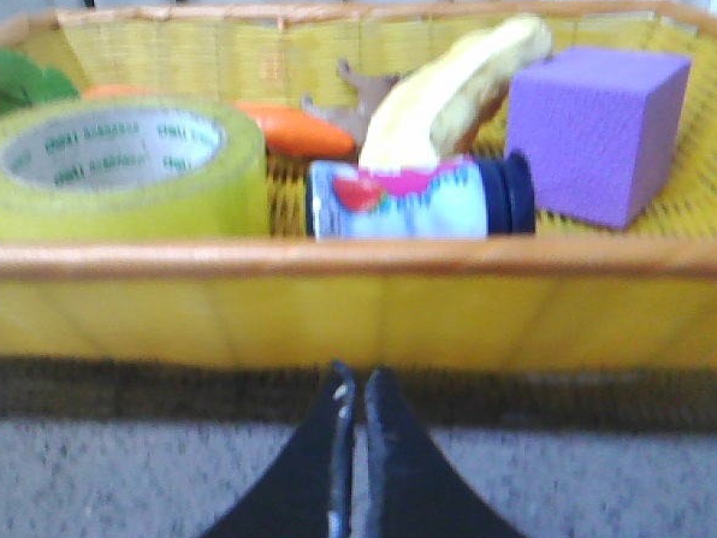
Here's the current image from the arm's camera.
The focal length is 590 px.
Q1. Could you check which is nearer to the camera, the small can seen at (x=415, y=201) or the purple block seen at (x=594, y=131)?
A1. the small can

Q2. distance from camera to pixel (x=604, y=1)?
A2. roughly 359 mm

Q3. How far from the camera would you say the banana seen at (x=452, y=89) is?
A3. roughly 286 mm

Q4. How far into the scene is the tape seen at (x=114, y=169), counting from the camera?
A4. roughly 266 mm

Q5. Can you tell me which is farther away, the carrot seen at (x=289, y=129) or pixel (x=466, y=165)?
A5. the carrot seen at (x=289, y=129)

